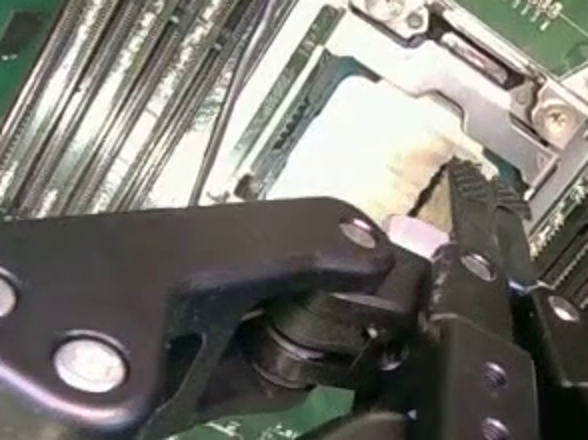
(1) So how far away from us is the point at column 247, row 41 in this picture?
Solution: Around 17.7 centimetres.
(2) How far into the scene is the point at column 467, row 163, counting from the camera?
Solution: Around 16.4 centimetres.
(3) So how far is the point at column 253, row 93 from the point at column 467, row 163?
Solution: Around 5.0 centimetres.
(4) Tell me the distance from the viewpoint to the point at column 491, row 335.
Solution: Around 9.8 centimetres.
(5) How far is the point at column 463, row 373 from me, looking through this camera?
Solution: Around 8.7 centimetres.
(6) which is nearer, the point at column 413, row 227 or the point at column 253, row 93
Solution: The point at column 413, row 227.
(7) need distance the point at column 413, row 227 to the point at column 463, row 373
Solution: Around 5.1 centimetres.
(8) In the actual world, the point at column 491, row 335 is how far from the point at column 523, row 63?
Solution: Around 9.3 centimetres.
